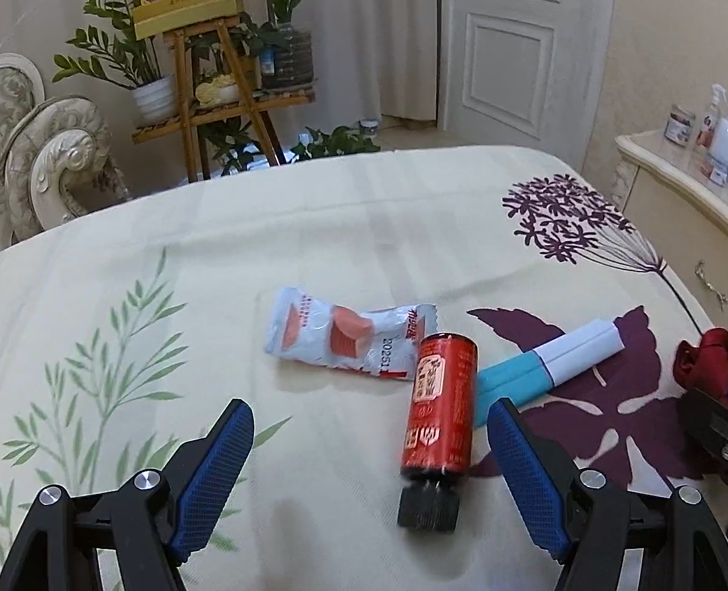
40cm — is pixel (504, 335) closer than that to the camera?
yes
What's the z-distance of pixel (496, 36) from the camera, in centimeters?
131.6cm, roughly.
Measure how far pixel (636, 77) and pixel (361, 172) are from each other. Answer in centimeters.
Estimated: 133.5cm.
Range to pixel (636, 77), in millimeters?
It's roughly 884mm from the lens.
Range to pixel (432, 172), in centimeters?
It's 27.3cm away.
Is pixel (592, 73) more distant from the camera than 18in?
yes
